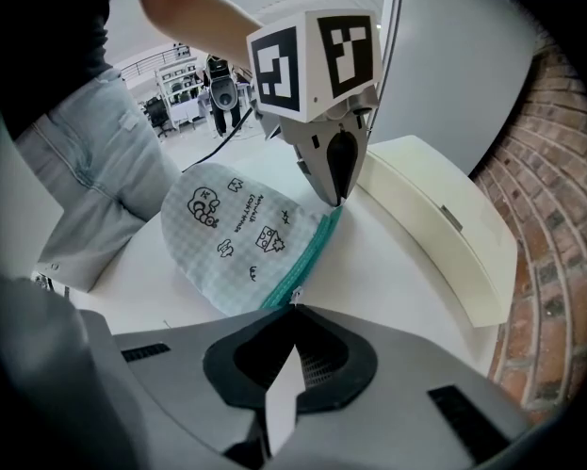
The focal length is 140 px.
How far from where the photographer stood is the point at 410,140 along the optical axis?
0.21m

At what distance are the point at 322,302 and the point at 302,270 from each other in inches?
1.51

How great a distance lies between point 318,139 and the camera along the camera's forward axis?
0.389 feet

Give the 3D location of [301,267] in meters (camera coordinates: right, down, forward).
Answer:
(0.008, 0.032, 0.133)

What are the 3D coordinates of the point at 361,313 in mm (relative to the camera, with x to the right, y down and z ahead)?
(68, 79, 125)

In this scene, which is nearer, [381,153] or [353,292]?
[353,292]

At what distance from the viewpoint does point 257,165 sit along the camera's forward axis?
0.26 m

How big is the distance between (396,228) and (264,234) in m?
0.18

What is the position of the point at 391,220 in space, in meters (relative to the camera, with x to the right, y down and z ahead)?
(0.146, -0.021, 0.187)

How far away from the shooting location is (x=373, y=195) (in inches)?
8.09

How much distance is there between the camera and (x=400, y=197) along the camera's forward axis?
164 millimetres

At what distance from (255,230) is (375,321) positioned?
15.5 cm

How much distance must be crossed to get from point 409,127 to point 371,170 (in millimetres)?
567

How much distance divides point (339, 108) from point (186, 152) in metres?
3.21

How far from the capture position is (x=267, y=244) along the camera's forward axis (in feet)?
0.46

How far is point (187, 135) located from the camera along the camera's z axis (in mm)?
2439

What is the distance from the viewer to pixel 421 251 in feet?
0.53

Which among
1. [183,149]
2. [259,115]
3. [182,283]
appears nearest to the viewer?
[259,115]

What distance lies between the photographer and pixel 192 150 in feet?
6.86

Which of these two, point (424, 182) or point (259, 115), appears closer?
point (259, 115)

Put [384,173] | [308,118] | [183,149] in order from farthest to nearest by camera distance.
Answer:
[183,149], [384,173], [308,118]

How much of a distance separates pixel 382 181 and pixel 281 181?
0.16 metres

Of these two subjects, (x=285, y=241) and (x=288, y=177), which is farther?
(x=288, y=177)
